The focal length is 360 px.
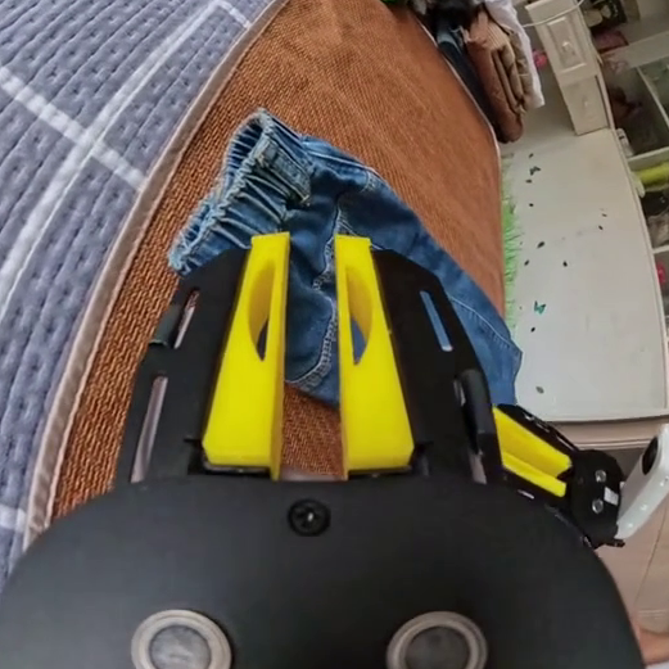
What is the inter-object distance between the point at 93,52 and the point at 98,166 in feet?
0.331

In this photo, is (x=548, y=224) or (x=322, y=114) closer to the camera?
(x=322, y=114)

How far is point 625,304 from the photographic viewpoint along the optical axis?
1.637 m

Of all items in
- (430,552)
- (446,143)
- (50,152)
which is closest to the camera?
(430,552)

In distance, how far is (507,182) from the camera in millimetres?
2220

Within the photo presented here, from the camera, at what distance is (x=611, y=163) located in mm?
1796

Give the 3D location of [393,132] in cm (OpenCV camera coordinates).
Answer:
(10.1, -32.1, 51.8)

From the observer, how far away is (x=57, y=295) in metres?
0.185

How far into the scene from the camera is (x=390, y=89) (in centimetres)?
52.5

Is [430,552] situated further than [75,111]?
No

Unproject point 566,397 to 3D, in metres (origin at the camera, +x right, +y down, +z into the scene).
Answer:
(1.254, 0.407, 1.771)

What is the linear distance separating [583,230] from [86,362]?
2.460 m

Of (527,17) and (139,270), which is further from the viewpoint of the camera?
(527,17)

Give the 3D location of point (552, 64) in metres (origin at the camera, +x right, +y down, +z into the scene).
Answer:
(1.256, -1.374, 1.389)

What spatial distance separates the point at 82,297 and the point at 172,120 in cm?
16.3

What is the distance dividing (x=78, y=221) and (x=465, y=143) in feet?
2.827

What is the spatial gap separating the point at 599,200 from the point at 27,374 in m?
2.625

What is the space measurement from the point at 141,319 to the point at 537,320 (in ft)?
7.145

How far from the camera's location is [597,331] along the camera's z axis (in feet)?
5.650

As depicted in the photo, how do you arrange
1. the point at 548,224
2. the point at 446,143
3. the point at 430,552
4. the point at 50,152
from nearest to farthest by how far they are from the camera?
1. the point at 430,552
2. the point at 50,152
3. the point at 446,143
4. the point at 548,224

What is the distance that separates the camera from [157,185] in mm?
233

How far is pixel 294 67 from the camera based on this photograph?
13.61 inches

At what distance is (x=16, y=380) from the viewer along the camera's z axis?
0.545 ft
